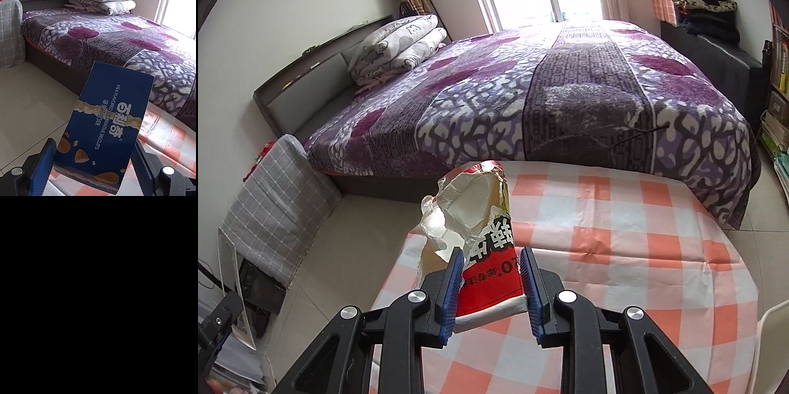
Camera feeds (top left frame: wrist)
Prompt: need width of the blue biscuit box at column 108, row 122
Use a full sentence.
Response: The breadth of the blue biscuit box at column 108, row 122 is about 5.1 cm.

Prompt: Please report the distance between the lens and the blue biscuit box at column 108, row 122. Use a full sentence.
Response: Along the camera's viewing axis, the blue biscuit box at column 108, row 122 is 10.9 cm out.

